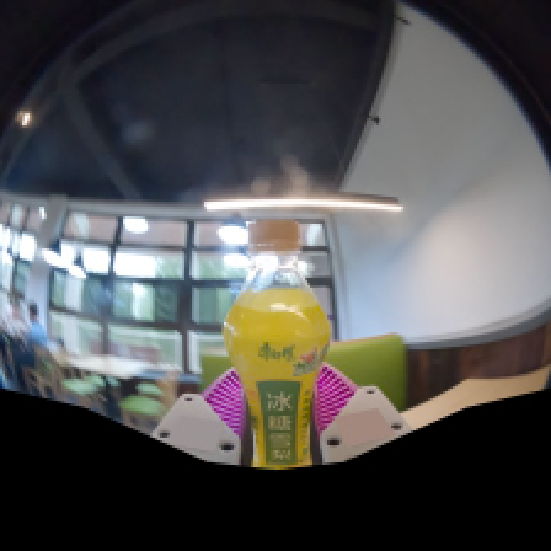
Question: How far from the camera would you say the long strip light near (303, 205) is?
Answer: 1.184m

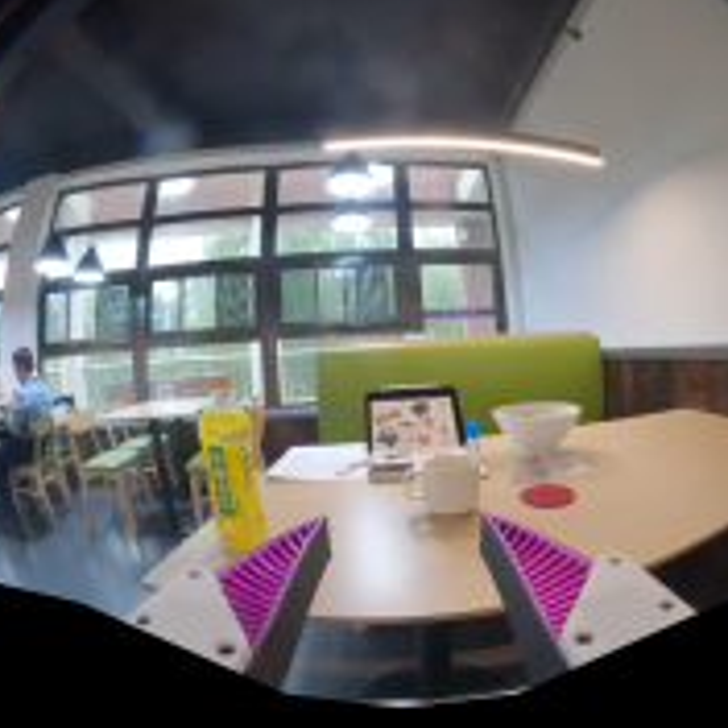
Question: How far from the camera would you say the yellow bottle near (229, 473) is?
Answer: 0.411m

